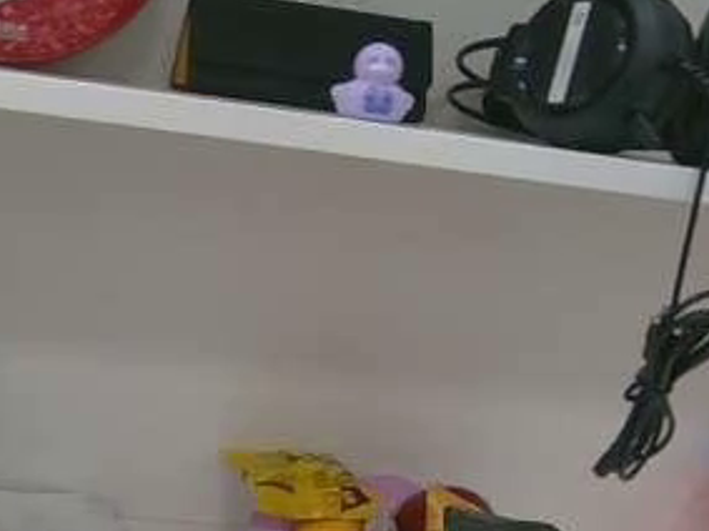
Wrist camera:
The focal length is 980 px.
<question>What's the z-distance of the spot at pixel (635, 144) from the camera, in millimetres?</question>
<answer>592 mm</answer>
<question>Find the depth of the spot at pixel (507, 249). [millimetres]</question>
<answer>828 mm</answer>
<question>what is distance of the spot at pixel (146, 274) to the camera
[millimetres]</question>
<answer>751 mm</answer>
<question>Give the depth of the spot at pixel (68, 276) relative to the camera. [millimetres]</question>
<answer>734 mm</answer>
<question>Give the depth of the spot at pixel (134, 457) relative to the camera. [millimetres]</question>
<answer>777 mm</answer>
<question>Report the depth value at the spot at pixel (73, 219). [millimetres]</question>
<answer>726 mm</answer>
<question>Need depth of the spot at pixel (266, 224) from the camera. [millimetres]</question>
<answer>769 mm</answer>
